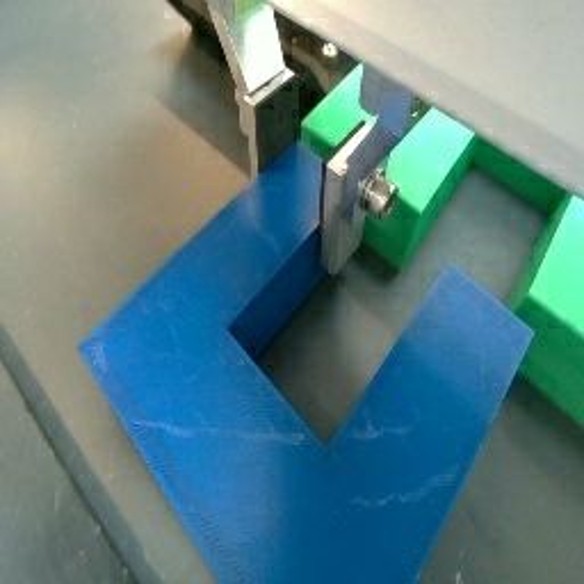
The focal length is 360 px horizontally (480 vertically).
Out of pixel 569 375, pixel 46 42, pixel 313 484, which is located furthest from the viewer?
pixel 46 42

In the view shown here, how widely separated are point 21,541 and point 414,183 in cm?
15.6

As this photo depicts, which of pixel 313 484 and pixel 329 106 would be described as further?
pixel 329 106

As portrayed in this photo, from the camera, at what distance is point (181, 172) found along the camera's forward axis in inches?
7.31

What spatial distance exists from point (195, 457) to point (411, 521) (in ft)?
0.191

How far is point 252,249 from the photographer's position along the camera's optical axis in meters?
0.130

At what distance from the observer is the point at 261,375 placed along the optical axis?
10.9 centimetres

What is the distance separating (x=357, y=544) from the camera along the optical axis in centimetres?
8.8

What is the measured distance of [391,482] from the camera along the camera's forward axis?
3.71 inches

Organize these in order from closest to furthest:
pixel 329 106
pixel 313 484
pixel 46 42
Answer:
pixel 313 484
pixel 329 106
pixel 46 42

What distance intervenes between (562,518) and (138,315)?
15.0 cm

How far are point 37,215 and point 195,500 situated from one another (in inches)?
5.70

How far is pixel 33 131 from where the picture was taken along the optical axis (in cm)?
20.0

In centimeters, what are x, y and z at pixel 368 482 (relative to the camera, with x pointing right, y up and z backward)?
(2.2, -3.8, -9.4)

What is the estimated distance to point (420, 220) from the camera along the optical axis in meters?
0.141

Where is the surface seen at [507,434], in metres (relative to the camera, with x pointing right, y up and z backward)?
(0.081, -0.039, -0.129)

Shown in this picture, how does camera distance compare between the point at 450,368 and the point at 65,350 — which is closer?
the point at 450,368

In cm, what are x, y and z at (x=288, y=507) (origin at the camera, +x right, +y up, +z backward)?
(0.1, -4.2, -9.2)

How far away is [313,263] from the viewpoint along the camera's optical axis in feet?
0.481

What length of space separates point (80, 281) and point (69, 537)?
0.083m

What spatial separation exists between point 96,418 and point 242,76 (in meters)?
0.109

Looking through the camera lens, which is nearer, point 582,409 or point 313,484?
point 313,484

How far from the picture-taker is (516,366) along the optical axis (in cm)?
11.0
